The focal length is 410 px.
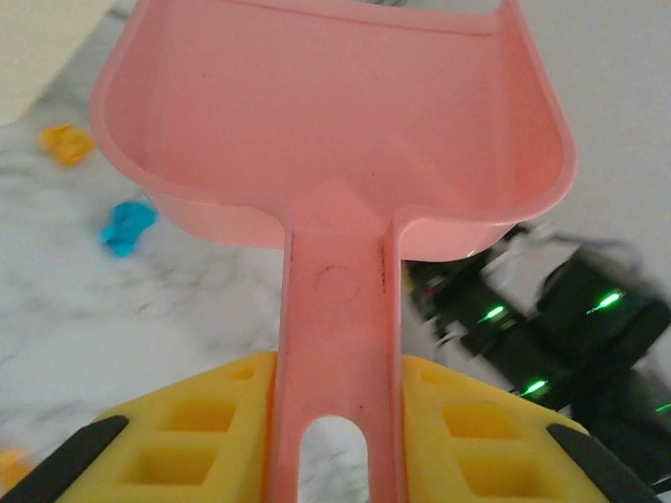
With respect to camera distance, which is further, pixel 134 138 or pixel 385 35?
pixel 385 35

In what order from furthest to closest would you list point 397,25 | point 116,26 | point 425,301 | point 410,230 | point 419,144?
point 116,26 → point 425,301 → point 397,25 → point 419,144 → point 410,230

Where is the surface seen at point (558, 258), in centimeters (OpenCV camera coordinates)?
(34.4, 1.3, 62.6)

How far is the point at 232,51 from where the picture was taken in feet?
0.502

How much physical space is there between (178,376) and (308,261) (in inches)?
14.15

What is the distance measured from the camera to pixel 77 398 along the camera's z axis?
32.3 centimetres

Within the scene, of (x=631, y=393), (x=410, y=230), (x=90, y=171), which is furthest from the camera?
(x=90, y=171)

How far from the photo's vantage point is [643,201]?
55.7cm

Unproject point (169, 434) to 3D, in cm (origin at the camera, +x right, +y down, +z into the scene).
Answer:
(-2.5, 2.8, 6.2)

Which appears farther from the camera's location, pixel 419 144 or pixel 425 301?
pixel 425 301

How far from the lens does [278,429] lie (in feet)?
0.249

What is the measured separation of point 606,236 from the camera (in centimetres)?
58.6

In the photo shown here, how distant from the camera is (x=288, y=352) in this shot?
0.273 feet

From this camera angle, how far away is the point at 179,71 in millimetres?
147

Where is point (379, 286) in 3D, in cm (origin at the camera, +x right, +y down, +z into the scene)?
(1.0, 0.8, 9.0)

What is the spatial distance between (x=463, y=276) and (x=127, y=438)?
0.315 meters

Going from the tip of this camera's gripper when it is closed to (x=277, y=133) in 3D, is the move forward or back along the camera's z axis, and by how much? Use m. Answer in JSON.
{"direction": "forward", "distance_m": 0.049}

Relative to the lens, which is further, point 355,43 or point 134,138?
point 355,43

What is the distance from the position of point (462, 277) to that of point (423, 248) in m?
0.243

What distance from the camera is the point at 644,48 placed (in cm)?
54.6

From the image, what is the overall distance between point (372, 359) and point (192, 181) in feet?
0.281

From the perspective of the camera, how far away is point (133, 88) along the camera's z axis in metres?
0.122

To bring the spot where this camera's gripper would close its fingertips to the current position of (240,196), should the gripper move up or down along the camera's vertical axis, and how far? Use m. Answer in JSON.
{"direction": "up", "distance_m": 0.041}

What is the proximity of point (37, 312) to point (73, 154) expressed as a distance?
0.159 m

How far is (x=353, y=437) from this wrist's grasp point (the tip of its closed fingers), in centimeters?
50.5

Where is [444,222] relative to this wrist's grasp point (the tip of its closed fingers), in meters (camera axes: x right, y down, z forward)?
(0.025, -0.036, 0.002)

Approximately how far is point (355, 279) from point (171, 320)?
1.223 feet
